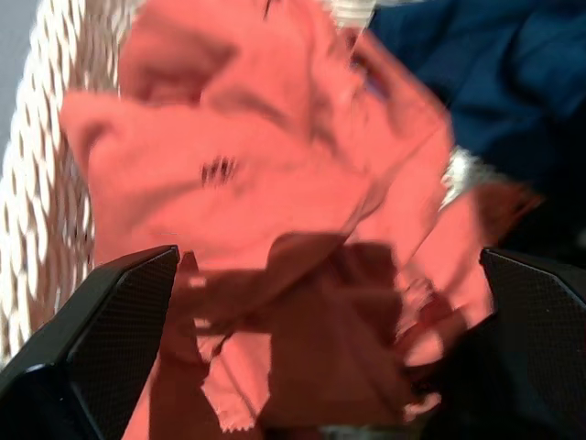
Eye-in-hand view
**Question:** I want to know how far the spot at pixel <70, 321> is from the camera. Give it in inches.
**Answer:** 2.7 inches

**Question:** I want to know how far the spot at pixel <489, 149> is from the camera. Give it in inches.
**Answer:** 8.0 inches

**Question:** Which would the camera see as farther away: the spot at pixel <468, 123> or the spot at pixel <136, 240>?
**Answer:** the spot at pixel <468, 123>

**Question:** Depth reading at the spot at pixel <28, 276>, in inches?
**Answer:** 4.4 inches

**Question:** whats closer to the camera the spot at pixel <294, 381> or the spot at pixel <27, 296>
**Answer:** the spot at pixel <27, 296>

